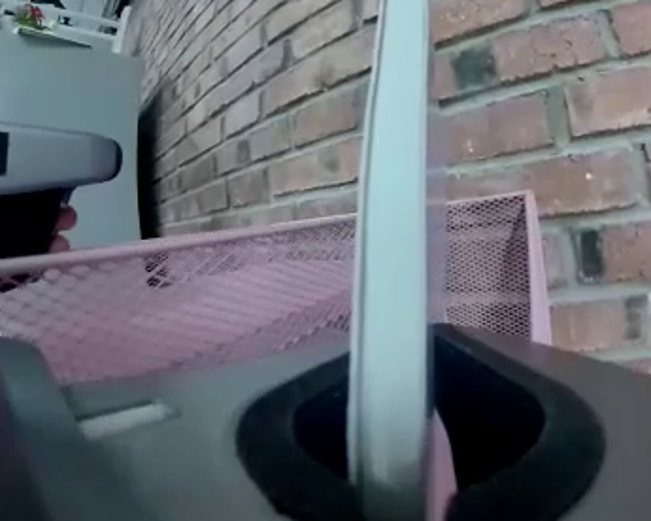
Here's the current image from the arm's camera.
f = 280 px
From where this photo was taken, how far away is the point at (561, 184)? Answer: 160 millimeters
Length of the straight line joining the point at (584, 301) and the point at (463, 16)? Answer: 277 millimeters
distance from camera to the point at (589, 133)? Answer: 134 millimeters
